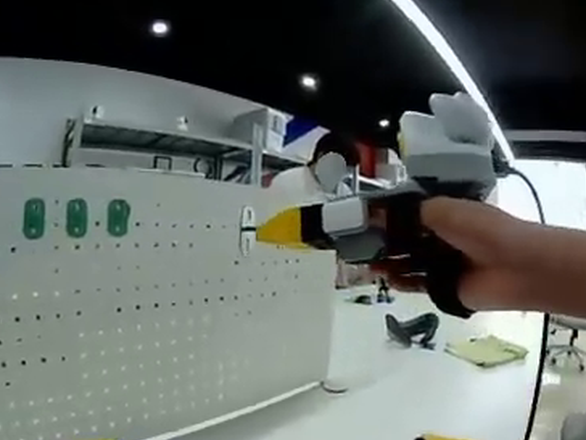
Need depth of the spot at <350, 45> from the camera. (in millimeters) It's about 3162 mm away.
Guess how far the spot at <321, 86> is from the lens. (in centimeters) 412.0 cm from the camera.
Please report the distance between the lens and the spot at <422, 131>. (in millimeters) I'd say 225 mm.
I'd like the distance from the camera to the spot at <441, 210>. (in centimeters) It's 20.1 cm away.
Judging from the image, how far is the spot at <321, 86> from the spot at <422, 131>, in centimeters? ~424.2 cm
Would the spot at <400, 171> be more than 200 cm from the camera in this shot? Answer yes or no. Yes.
